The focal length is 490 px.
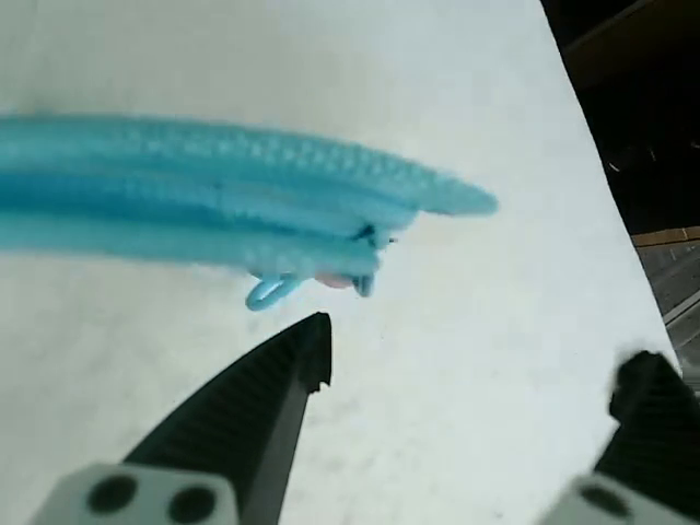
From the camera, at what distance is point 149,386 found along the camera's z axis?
0.25 metres

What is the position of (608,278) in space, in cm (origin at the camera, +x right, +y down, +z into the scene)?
(18.4, 1.2, 36.8)

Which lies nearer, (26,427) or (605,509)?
(605,509)

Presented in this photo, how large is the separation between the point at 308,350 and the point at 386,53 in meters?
0.25

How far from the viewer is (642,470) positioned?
3.32 inches

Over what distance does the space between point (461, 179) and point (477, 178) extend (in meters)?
0.01

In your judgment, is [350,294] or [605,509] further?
[350,294]

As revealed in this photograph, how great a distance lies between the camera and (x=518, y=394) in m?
0.33

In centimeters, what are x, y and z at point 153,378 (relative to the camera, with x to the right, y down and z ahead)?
(-10.4, 5.8, 24.7)

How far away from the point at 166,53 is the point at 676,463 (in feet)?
0.93

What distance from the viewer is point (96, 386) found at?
23.8cm

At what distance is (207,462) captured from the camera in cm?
8.4

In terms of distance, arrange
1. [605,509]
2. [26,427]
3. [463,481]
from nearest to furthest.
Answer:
[605,509] → [26,427] → [463,481]

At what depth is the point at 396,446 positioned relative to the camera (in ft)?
0.96

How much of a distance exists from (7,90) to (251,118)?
0.12 meters

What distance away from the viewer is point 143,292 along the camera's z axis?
0.819ft

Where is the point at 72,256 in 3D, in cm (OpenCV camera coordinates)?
(-13.9, -0.3, 24.0)

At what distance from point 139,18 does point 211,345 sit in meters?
0.18

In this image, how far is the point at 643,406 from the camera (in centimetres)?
10.0

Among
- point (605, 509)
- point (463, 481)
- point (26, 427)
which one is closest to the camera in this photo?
point (605, 509)

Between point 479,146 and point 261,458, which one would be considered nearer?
point 261,458

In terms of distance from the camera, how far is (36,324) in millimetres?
231

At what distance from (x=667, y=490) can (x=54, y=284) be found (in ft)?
0.82
